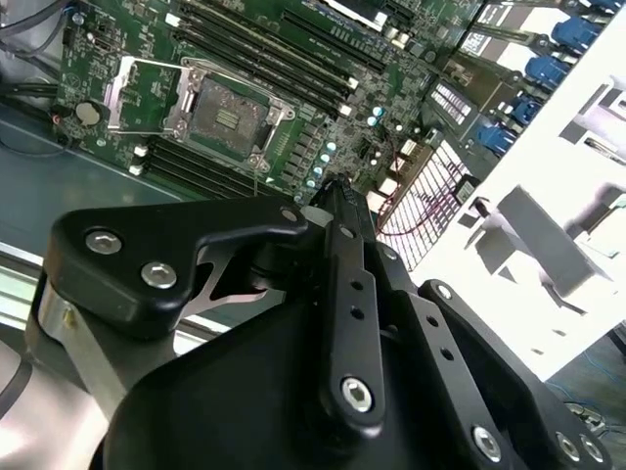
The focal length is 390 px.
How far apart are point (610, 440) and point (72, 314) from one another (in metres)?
2.716

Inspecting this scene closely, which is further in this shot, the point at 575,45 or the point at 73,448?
the point at 73,448

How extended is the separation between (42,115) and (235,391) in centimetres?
40.6

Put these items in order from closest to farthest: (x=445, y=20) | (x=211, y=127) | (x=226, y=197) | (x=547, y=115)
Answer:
1. (x=547, y=115)
2. (x=445, y=20)
3. (x=211, y=127)
4. (x=226, y=197)

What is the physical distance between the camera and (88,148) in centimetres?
36.1

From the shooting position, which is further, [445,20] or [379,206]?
[379,206]

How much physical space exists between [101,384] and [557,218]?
17.30 inches

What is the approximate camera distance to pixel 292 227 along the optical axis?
11.2cm

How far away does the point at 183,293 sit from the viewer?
7.6cm

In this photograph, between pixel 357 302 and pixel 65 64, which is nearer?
pixel 357 302

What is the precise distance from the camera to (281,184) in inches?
14.67

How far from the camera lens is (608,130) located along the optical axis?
1.134ft

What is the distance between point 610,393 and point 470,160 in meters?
2.168

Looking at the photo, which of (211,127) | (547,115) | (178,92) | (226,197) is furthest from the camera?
(226,197)

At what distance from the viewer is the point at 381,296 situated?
0.371ft

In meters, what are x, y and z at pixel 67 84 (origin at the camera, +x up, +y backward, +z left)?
(0.127, -0.331, 0.212)

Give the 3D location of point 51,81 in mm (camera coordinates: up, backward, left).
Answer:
(135, -346, 235)

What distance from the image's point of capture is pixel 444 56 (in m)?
0.307

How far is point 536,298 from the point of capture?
1.512 ft

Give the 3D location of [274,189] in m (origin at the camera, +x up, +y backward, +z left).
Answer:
(0.041, -0.375, 0.036)

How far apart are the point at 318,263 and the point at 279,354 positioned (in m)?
0.038

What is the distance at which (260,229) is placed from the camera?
105 millimetres

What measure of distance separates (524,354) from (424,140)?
0.362 metres
